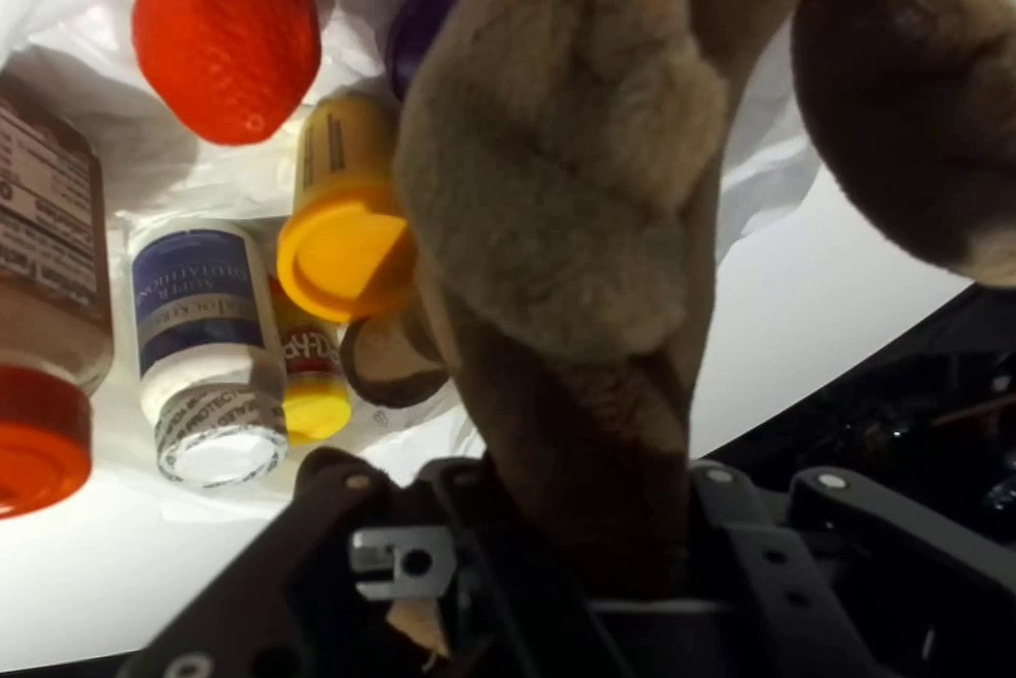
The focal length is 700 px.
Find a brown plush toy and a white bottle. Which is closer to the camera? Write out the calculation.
Brown plush toy: pixel (569, 211), depth ~ 10.3 cm
White bottle: pixel (202, 317), depth ~ 21.8 cm
Comparison: 10.3 < 21.8
Closer to the camera: brown plush toy
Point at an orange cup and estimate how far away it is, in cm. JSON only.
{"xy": [347, 252], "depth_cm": 19.9}
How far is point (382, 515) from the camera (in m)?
0.123
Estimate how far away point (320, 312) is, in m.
0.216
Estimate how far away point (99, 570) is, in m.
0.490
